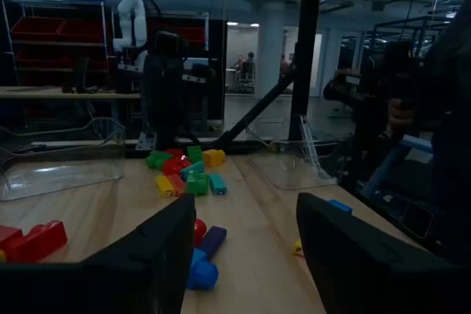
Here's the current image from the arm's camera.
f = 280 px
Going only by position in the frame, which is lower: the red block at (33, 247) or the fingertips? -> The red block at (33, 247).
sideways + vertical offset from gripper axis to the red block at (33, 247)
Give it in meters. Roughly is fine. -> Left 0.25 meters, then down 0.17 meters.
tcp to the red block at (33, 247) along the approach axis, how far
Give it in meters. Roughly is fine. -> 0.19 meters.
